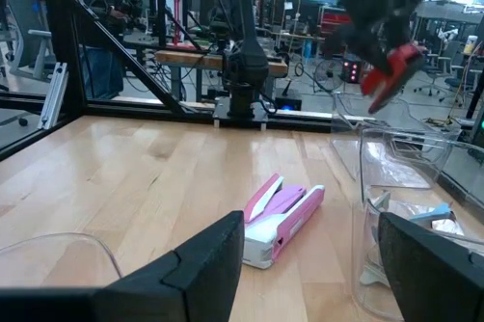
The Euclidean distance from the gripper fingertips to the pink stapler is 27 cm.
